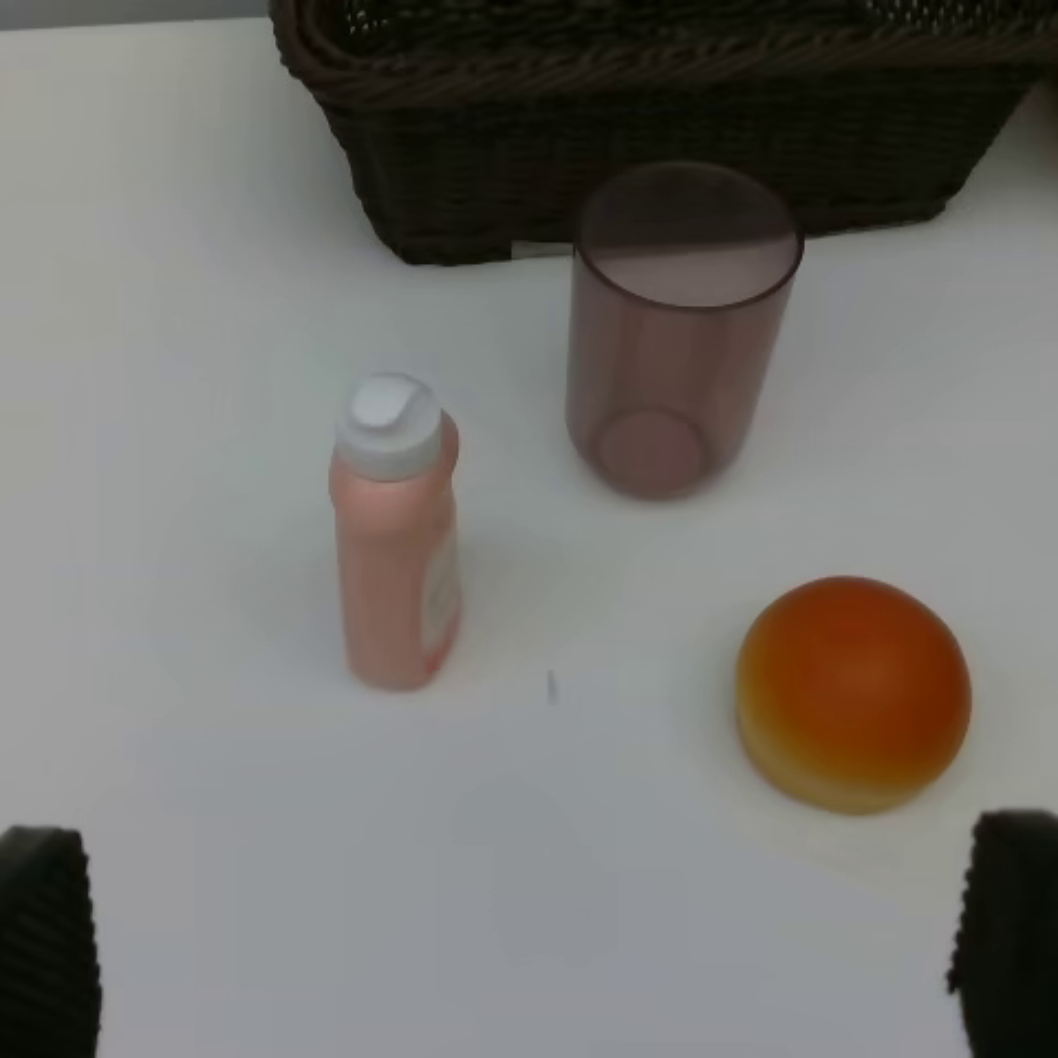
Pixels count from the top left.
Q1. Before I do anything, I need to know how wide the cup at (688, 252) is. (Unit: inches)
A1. 2.5in

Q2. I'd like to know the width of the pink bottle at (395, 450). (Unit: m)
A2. 0.033m

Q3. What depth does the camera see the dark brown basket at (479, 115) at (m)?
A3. 0.464m

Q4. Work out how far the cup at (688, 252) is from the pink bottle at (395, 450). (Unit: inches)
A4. 5.4in

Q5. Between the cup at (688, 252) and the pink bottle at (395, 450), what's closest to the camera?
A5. the pink bottle

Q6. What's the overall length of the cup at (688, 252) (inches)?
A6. 4.3in

